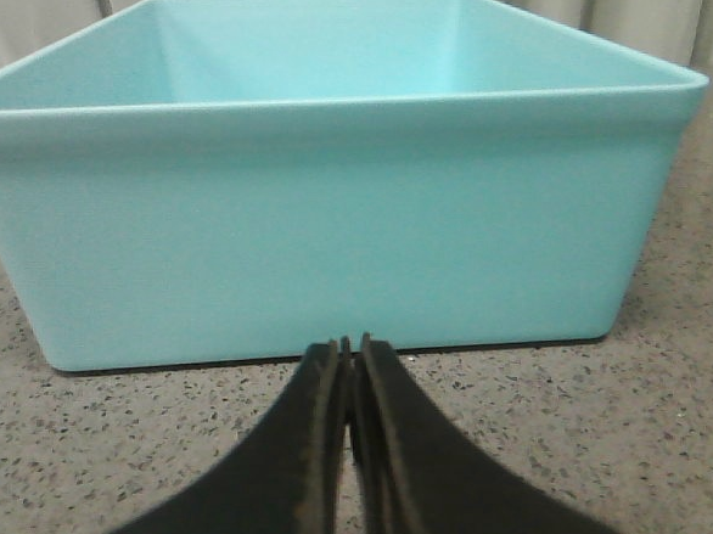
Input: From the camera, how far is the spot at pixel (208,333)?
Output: 21.8 cm
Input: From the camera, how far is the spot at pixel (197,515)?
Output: 6.3 cm
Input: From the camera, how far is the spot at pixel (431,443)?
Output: 8.1 cm
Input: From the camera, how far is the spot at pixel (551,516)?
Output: 6.4 cm
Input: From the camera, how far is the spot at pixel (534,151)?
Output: 18.8 cm
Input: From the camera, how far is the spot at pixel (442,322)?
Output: 22.5 cm
